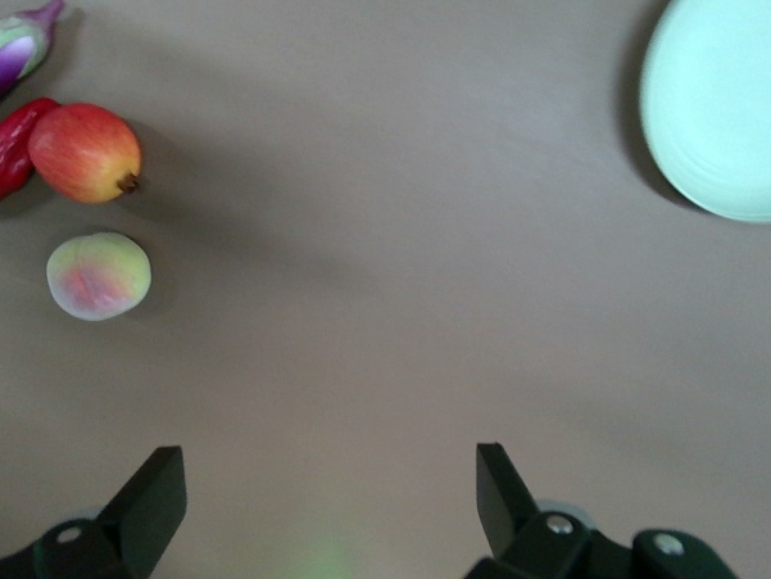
range to the green plate near (707, 68) from gripper tips ... 43.3 cm
the eggplant near (14, 45) range from camera ... 39.0 cm
wrist-cam vertical offset from the gripper's centerline to the eggplant near (14, 45) ... 21.2 cm up
sideways offset of the eggplant near (14, 45) from fingertips ... 26.4 cm to the left
